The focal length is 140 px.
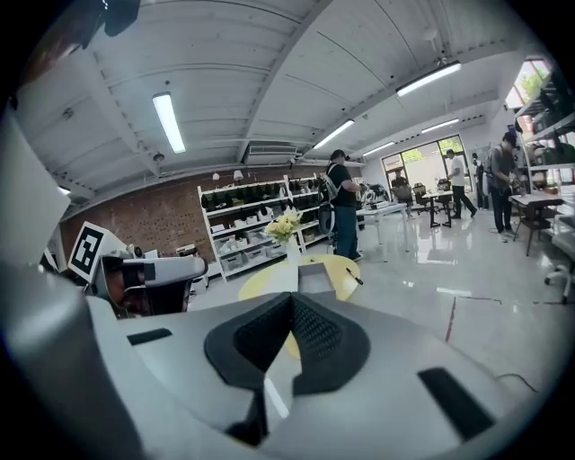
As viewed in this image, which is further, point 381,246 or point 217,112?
point 381,246

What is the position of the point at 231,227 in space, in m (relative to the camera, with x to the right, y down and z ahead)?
(-1.305, 0.043, 2.755)

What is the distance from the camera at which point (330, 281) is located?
492 millimetres

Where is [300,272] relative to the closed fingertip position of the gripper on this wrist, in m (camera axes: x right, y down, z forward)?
(0.047, 0.166, 0.501)

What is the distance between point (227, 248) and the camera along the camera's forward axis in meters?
2.478

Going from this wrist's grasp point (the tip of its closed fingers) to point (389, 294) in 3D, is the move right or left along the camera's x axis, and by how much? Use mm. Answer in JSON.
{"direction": "right", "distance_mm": 1015}

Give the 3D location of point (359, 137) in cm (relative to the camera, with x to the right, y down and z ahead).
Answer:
(204.8, -268.4, 339.5)

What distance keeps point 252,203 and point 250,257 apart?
1.142 meters

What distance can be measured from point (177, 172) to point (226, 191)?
56.93 inches

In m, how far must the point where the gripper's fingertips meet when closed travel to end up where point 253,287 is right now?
0.610

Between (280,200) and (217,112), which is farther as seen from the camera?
(280,200)

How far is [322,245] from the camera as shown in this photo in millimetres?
3423

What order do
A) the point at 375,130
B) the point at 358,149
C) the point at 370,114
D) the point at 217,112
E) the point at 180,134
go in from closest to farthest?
1. the point at 180,134
2. the point at 217,112
3. the point at 370,114
4. the point at 375,130
5. the point at 358,149

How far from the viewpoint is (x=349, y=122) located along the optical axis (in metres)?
2.118

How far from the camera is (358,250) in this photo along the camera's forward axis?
8.019ft

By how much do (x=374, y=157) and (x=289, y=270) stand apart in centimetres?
609.1

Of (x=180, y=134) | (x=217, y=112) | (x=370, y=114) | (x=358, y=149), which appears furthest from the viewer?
(x=358, y=149)

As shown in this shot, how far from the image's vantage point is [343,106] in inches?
80.99

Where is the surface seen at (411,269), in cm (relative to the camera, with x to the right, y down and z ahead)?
(152.4, 55.7, 135.2)

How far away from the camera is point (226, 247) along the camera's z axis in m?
2.472

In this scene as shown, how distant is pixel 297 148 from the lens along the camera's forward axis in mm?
3630

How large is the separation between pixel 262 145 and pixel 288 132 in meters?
0.693

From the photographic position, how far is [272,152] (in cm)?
303.3

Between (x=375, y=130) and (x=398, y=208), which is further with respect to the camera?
(x=375, y=130)

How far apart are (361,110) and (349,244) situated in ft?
8.707

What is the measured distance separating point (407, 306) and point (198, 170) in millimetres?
4277

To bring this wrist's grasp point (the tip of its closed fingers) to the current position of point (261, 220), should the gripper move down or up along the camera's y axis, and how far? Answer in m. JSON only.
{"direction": "up", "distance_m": 0.167}
